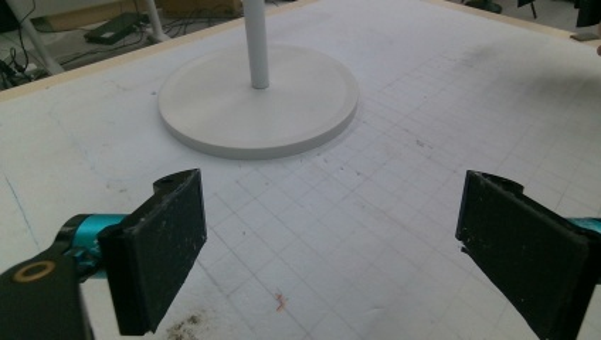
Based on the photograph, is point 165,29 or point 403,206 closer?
point 403,206

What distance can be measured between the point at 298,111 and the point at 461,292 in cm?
19.8

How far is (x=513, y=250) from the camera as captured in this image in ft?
0.247

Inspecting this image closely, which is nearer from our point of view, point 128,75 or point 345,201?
point 345,201

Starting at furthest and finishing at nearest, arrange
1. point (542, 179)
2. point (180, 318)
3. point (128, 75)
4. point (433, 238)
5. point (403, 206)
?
point (128, 75), point (542, 179), point (403, 206), point (433, 238), point (180, 318)

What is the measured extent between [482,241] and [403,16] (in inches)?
20.86

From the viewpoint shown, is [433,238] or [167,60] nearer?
[433,238]

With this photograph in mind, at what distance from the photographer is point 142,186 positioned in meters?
0.239

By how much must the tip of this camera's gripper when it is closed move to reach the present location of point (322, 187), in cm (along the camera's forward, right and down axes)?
(12.9, 0.7, 0.8)

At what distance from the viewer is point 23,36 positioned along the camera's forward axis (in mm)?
1624

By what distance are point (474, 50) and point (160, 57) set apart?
1.408 feet

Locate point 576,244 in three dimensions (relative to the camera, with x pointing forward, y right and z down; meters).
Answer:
(0.059, 0.054, 0.015)

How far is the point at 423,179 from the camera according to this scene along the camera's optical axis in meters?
0.250

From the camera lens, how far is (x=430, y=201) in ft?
0.765

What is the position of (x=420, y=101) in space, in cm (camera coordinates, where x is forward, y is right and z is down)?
(33.2, 13.1, -7.3)

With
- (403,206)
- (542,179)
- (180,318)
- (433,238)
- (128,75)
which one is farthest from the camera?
(128,75)

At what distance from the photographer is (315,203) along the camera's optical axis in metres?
0.230

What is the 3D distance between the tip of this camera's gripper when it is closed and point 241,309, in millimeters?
106

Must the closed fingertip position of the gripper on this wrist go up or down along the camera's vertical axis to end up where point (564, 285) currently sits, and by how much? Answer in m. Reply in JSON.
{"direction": "down", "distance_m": 0.017}

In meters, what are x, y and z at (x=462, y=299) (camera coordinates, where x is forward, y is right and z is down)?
(0.180, 0.097, 0.078)

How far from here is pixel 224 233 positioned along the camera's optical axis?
210mm

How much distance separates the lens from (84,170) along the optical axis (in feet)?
0.820

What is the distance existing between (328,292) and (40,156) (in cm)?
26.7

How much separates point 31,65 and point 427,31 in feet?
6.650

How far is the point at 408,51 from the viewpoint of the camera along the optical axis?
1.379ft

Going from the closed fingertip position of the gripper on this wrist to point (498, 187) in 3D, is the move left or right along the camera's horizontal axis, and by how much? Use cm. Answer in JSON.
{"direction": "right", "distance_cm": 4.3}
